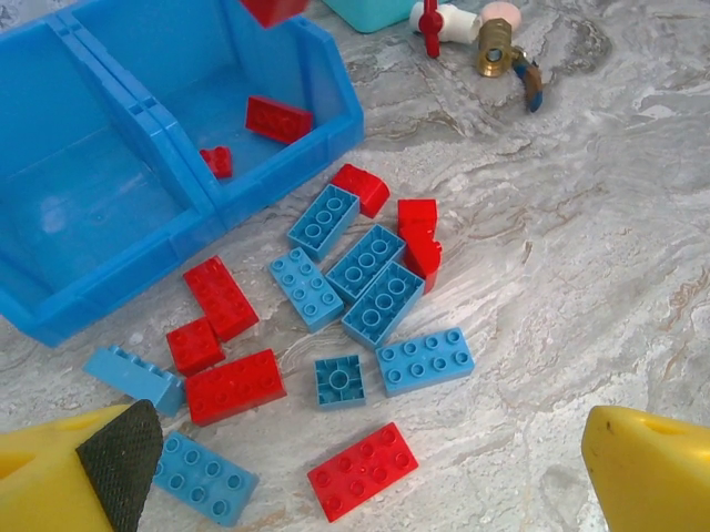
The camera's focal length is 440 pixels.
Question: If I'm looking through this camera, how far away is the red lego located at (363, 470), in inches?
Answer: I'd say 10.6 in.

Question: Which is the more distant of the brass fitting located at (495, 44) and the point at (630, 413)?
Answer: It would be the brass fitting located at (495, 44).

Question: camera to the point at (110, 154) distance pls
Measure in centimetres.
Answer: 44.0 cm or so.

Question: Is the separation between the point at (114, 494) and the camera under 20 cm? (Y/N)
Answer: Y

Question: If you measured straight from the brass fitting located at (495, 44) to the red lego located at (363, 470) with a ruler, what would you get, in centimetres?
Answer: Roughly 44.0 cm in a straight line.

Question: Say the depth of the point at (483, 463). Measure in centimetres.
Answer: Close to 28.6 cm.

